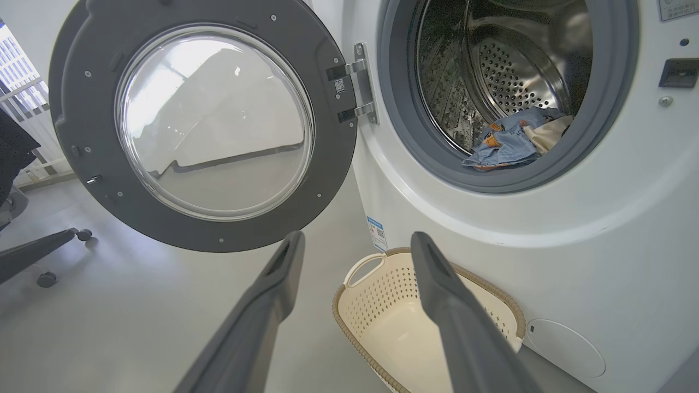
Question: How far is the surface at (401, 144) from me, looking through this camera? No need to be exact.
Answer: Estimated at 49 centimeters.

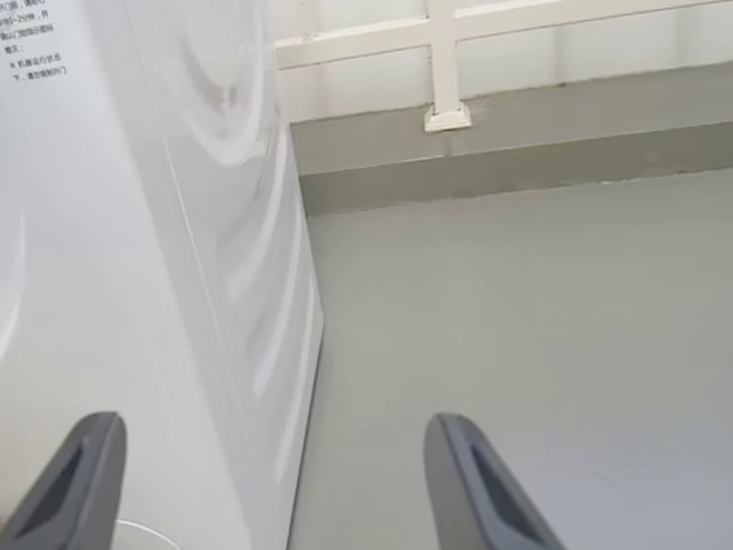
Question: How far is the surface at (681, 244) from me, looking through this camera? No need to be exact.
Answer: Estimated at 101 centimeters.

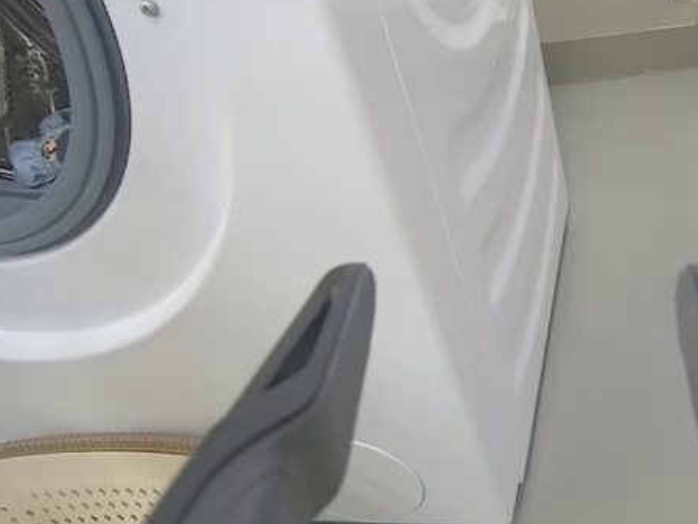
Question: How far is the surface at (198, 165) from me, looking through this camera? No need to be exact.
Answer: Estimated at 44 centimeters.

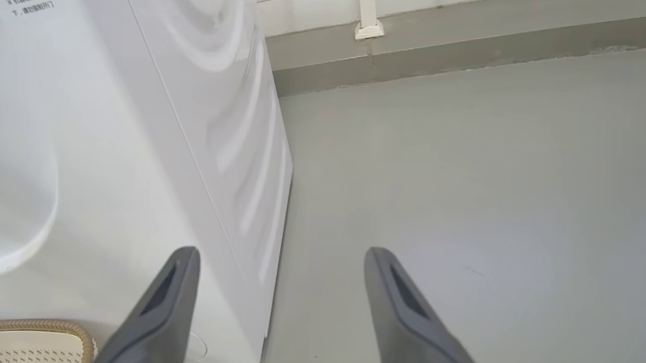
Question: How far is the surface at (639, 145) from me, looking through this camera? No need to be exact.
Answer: Estimated at 73 centimeters.

